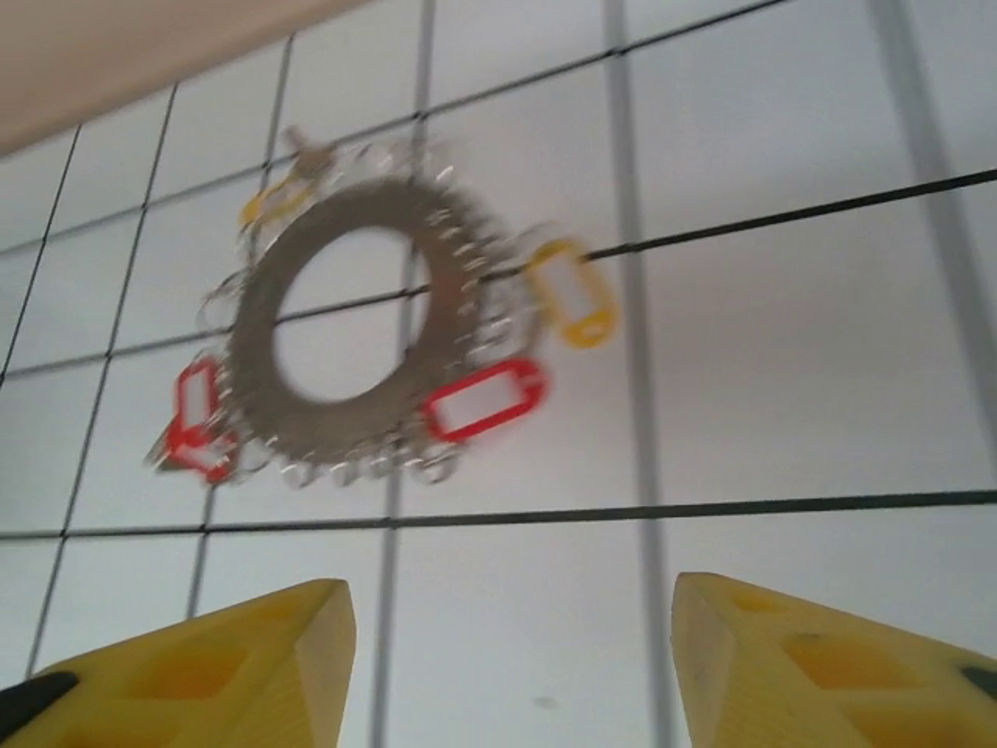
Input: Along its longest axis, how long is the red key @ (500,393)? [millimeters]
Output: 51 mm
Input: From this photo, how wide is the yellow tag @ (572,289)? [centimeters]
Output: 2.5 cm
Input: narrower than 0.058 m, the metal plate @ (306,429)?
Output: no
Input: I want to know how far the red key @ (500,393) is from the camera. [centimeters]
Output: 23.7 cm
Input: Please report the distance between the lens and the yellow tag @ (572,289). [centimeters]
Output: 23.9 cm
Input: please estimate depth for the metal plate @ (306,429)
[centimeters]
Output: 27.0 cm
